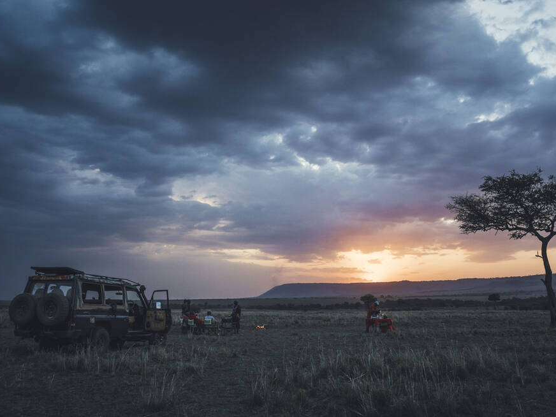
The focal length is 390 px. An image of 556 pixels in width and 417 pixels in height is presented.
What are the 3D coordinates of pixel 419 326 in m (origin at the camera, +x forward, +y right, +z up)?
(26.13, 9.94, -8.27)

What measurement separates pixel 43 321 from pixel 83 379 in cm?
428

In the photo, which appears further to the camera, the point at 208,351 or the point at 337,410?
the point at 208,351

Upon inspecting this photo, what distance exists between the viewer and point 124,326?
1633 centimetres

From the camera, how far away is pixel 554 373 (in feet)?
28.9

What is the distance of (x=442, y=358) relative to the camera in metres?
10.8

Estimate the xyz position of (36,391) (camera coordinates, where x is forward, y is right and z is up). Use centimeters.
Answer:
(913, -528, -405)

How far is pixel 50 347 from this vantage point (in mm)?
15021

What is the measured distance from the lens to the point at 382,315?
930 inches

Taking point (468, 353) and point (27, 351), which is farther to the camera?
point (27, 351)

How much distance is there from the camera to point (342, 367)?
1047cm

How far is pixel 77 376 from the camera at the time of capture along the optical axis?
10604mm

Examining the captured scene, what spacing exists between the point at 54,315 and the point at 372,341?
12446 mm

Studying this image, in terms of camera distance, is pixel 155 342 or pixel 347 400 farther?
pixel 155 342

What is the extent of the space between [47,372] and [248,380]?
5.66 metres

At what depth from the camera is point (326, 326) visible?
31652 mm

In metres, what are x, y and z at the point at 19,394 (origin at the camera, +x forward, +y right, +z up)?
(8.95, -5.52, -4.01)

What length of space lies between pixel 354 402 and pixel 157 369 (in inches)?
249

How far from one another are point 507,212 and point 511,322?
8825mm

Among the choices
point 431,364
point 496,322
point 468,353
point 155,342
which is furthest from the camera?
point 496,322

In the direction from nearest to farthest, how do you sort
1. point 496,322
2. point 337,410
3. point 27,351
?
point 337,410 → point 27,351 → point 496,322

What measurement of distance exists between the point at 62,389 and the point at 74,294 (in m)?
5.26

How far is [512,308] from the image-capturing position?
53566mm
